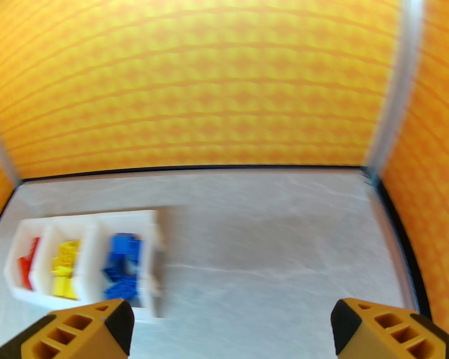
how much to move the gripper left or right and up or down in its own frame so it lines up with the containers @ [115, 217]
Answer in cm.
Shift 20 cm left and 12 cm down.
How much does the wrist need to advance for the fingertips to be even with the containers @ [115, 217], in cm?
Approximately 26 cm.
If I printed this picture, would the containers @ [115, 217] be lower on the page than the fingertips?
No.
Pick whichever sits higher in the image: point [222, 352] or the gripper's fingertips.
In the image, the gripper's fingertips appear higher than point [222, 352].
